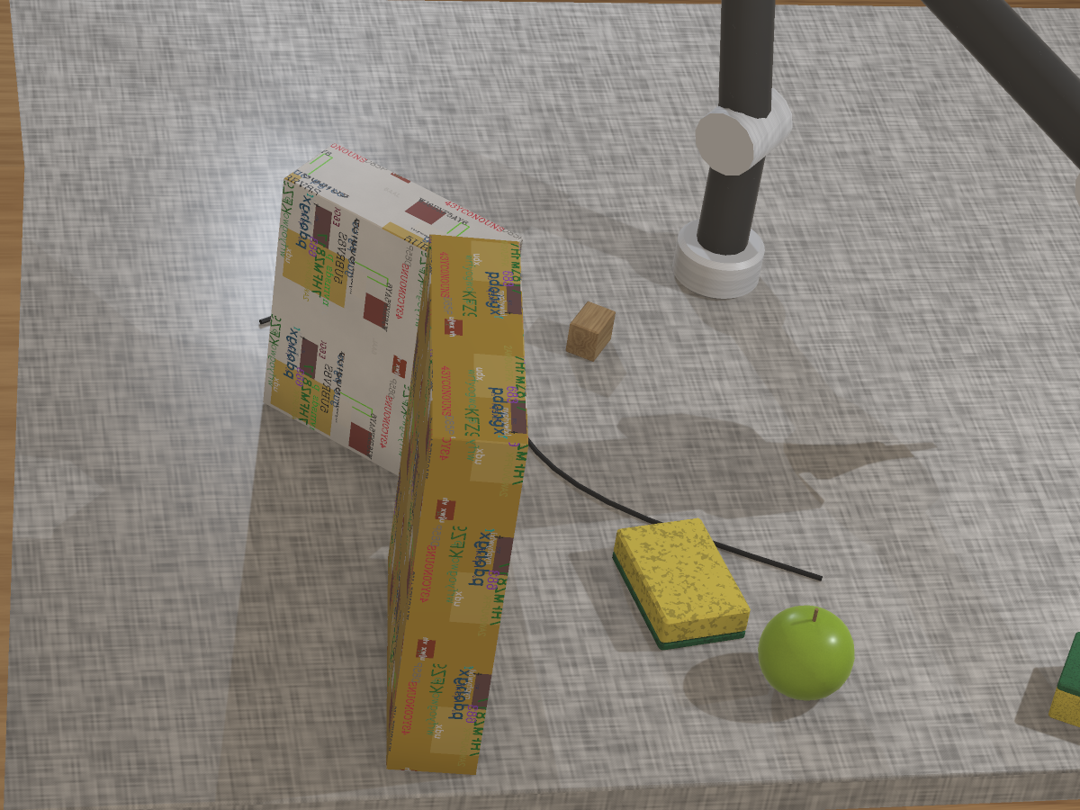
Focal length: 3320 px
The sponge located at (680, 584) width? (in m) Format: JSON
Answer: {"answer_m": 0.07}
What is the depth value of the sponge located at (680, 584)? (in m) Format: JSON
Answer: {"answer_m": 2.26}
